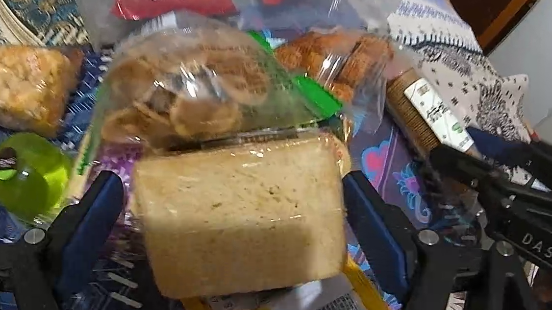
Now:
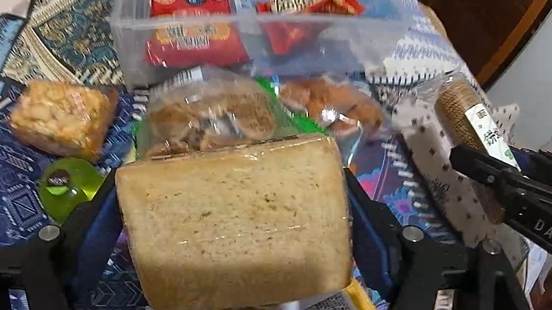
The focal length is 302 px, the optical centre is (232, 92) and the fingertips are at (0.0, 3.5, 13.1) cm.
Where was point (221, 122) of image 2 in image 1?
[197, 80]
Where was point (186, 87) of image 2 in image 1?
[155, 36]
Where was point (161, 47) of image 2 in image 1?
out of view
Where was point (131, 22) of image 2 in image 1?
out of view
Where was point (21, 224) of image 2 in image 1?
out of view
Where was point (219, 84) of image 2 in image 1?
[197, 34]
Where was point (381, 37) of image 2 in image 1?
out of view
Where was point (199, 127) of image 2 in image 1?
[168, 86]
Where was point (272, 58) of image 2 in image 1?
[263, 10]
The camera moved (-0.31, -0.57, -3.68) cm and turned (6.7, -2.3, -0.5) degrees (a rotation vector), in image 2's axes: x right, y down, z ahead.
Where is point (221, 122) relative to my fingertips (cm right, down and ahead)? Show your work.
Same point in image 1: (197, 80)
Lens distortion: small
Without the rotation = (197, 80) rotated by (-6.7, 2.3, 0.5) degrees = (209, 115)
Disparity in x = 209 - 221 = -12 px
Pixels from centre = 209 - 232 = -23 px
Depth = (focal length * move right - pixels from centre * move ahead) / disparity = (302 * (-0.31) - (-23) * (-3.68)) / (-12) = (-93.62 - 84.64) / (-12) = -178.26 / (-12) = 14.9 cm
Right of the camera = (x - centre x) * depth / focal length = (221 - 232) * 14.9 / 302 = -0.5 cm
Down from the camera = (y - centre y) * depth / focal length = (122 - 92) * 14.9 / 302 = 1.5 cm
Offset = (right, down, depth) - fingertips = (-0.5, 1.5, 14.9) - (0.0, 3.5, 13.1) = (-0.5, -2.0, 1.8) cm
Between the fingers? no
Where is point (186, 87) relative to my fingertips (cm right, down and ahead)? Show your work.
Same point in image 1: (155, 36)
Lens distortion: too large to triangulate
Estimated depth ~ 16.2 cm
Right of the camera = (x - centre x) * depth / focal length = (186 - 232) * 16.2 / 302 = -2.5 cm
Down from the camera = (y - centre y) * depth / focal length = (87 - 92) * 16.2 / 302 = -0.3 cm
Offset = (right, down, depth) - fingertips = (-2.5, -0.3, 16.2) - (0.0, 3.5, 13.1) = (-2.5, -3.8, 3.1) cm
Between the fingers? no
